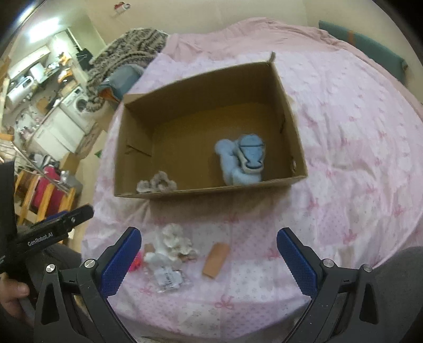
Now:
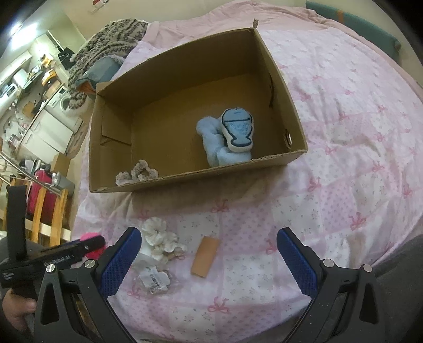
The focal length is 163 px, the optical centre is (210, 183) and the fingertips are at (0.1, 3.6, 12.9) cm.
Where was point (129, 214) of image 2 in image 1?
[146, 219]
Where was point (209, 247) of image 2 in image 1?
[219, 252]
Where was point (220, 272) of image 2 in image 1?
[228, 273]
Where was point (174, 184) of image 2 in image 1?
[190, 195]
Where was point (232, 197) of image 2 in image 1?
[242, 210]
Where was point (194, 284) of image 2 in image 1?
[204, 283]
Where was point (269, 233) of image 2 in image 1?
[271, 243]
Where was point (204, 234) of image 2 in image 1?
[216, 241]
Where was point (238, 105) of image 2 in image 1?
[252, 132]
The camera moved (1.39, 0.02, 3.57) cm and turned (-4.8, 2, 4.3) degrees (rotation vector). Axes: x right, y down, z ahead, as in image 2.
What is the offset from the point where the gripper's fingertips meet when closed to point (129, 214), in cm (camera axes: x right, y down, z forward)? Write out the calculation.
In image 1: (146, 219)
Lens distortion: too large to triangulate
Estimated depth ≈ 25.6 cm
Right of the camera ≈ -14.2 cm
Down from the camera ≈ 5.5 cm
From the fingertips = (right, down, depth) − fingertips = (-14.2, 5.5, 25.6) − (0.1, 3.6, 12.9) = (-14.3, 1.9, 12.7) cm
Would closing now pinch that exact spot? no
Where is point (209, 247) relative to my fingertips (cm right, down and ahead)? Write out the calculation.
In image 1: (219, 252)
Lens distortion: too large to triangulate
Estimated depth ≈ 19.0 cm
Right of the camera ≈ -0.2 cm
Down from the camera ≈ 8.0 cm
From the fingertips = (right, down, depth) − fingertips = (-0.2, 8.0, 19.0) − (0.1, 3.6, 12.9) = (-0.3, 4.4, 6.1) cm
Would closing now pinch that exact spot? no
